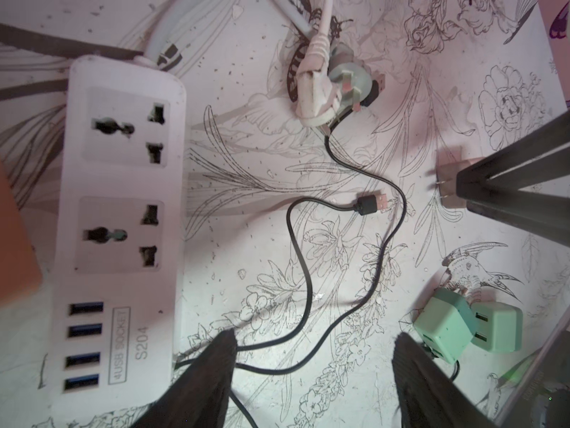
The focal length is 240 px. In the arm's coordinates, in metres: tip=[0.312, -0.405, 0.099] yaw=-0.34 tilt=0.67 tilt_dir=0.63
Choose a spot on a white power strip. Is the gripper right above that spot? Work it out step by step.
White power strip: at (119, 234)
Going straight down, the gripper lands at: (267, 292)
Offset right in the image ≈ -0.079 m
Offset up in the image ≈ 0.041 m
Image right, in the arm's axes = (cos(yaw), sin(yaw)) = (cos(-0.34), sin(-0.34)) = (0.943, -0.333)
Image up, in the arm's axes = (-sin(yaw), cos(yaw)) = (0.333, 0.943)
Move = offset right * image right + offset up * image up = -0.079 * (0.943, -0.333) + 0.041 * (0.333, 0.943) = (-0.061, 0.065) m
Goal = tip + move = (0.312, -0.405) + (-0.061, 0.065) = (0.251, -0.340) m
Length of the move = sqrt((-0.061)^2 + 0.065^2) = 0.089 m
Lined up (within 0.02 m)? 0.089 >= 0.02, so no
